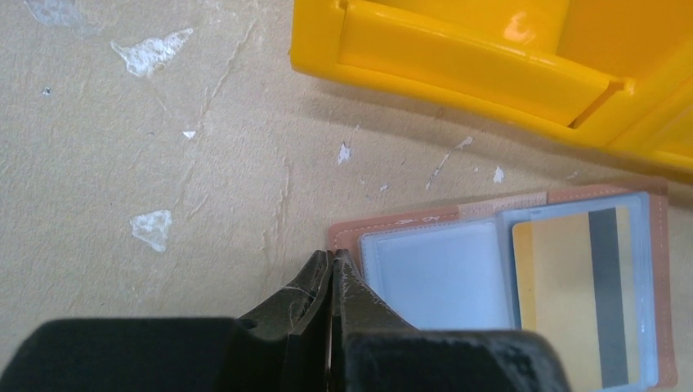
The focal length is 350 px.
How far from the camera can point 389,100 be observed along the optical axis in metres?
0.150

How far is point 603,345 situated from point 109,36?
0.829ft

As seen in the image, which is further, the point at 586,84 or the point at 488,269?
the point at 488,269

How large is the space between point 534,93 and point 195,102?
0.127m

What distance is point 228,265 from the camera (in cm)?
14.9

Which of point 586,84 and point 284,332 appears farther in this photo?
point 586,84

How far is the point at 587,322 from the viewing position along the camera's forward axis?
161 millimetres

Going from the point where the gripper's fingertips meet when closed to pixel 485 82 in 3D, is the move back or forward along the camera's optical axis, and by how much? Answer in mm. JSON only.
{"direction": "back", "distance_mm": 32}

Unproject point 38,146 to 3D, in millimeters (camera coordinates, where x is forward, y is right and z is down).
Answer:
(136, -123, -21)

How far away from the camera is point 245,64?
0.468ft

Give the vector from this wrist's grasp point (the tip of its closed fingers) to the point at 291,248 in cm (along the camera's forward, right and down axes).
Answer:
(0.3, -1.8, -0.4)

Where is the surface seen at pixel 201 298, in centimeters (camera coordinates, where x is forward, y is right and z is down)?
(14.9, -6.4, 4.2)

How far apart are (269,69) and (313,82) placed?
1.9 cm

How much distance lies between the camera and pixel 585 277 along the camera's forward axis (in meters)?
0.160

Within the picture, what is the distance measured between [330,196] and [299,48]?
6.2 centimetres

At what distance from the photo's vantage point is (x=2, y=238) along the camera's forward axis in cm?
13.8

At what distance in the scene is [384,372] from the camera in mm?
30

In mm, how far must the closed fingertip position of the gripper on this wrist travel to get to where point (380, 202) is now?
32

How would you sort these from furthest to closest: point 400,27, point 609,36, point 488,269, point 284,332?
point 488,269, point 609,36, point 400,27, point 284,332

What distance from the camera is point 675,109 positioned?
0.113 meters

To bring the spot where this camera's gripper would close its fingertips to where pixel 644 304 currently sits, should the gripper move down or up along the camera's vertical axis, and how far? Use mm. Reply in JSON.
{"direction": "down", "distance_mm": 25}

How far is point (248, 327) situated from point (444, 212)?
11.0 cm

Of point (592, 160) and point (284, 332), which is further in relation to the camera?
point (592, 160)

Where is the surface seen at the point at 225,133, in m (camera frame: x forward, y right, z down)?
(0.144, -0.052, -0.027)

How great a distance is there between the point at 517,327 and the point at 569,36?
0.425 ft

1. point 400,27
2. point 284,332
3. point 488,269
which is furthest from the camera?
point 488,269

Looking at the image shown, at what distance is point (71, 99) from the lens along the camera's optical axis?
0.136 meters
